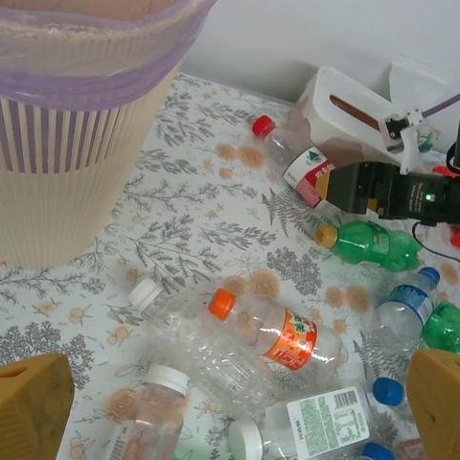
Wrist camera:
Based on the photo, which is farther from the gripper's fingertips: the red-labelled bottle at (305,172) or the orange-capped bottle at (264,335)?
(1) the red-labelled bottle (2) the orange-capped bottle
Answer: (1) the red-labelled bottle
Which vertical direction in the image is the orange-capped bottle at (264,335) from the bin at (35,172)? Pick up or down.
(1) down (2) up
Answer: (1) down
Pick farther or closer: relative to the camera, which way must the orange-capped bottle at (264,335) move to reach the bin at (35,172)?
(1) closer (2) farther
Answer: (1) closer
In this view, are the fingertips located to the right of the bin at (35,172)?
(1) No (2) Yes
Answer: (2) Yes
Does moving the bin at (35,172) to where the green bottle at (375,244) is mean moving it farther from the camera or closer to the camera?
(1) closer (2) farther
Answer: (2) farther
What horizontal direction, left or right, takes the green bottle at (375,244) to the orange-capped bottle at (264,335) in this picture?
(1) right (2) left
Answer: (2) left
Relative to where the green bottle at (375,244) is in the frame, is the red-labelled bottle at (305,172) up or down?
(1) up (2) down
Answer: (1) up
